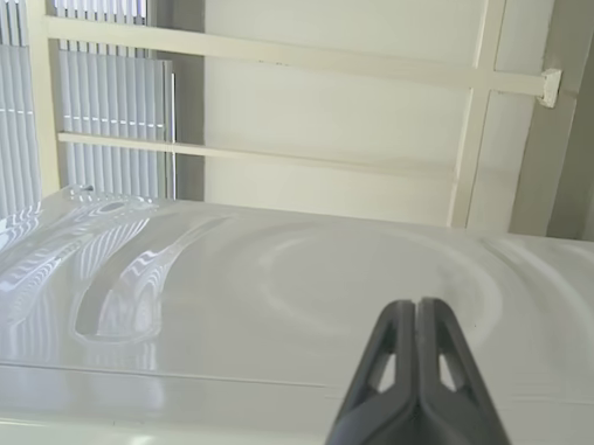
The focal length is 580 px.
Can you tell me which is farther away, the spot at <415, 94> or the spot at <83, 319>?
=> The spot at <415, 94>
What's the range from the camera to the spot at <49, 320>?
=> 16.7 inches
What depth would a depth sensor at the camera report for the spot at <220, 234>?
=> 22.3 inches
Tell me the distance from the camera to the spot at <70, 430>.
=> 12.9 inches
Say the depth of the spot at <78, 376>.
=> 14.4 inches
What distance is the spot at <206, 397> from the camera at?
=> 13.7 inches
